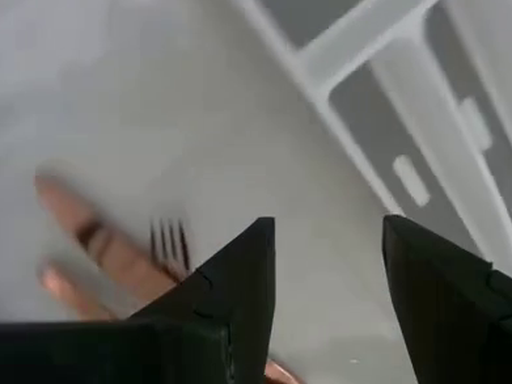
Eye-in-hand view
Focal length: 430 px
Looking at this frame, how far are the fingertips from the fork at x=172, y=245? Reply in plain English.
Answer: Straight-line range from the fingertips to the fork at x=172, y=245: 16.4 centimeters.
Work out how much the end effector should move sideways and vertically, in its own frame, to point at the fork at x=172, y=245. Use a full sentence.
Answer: To line the gripper up with the fork at x=172, y=245 in its own frame, it should move 8.0 centimeters to the left and 7.5 centimeters down.
